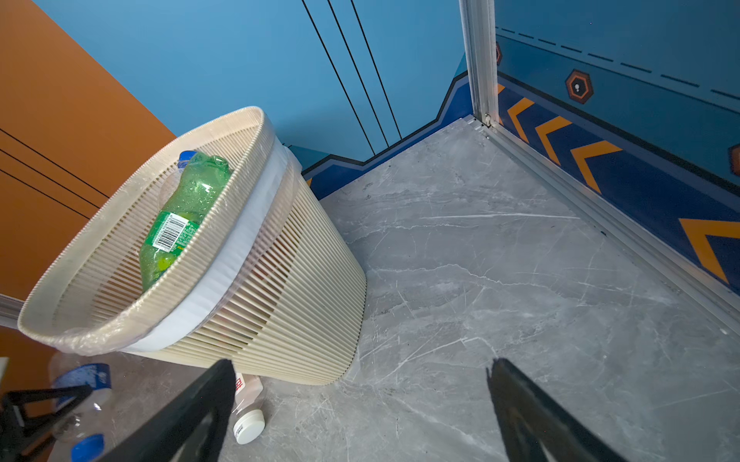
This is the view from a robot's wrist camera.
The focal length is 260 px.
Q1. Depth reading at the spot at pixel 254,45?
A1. 44.0 cm.

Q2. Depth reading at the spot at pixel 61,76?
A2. 40.2 cm.

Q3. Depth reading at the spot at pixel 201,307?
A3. 19.0 cm.

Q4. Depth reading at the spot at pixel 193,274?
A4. 17.6 cm.

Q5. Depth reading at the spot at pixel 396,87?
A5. 54.6 cm.

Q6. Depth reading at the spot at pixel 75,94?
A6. 42.0 cm.

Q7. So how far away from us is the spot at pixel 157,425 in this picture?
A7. 6.5 cm.

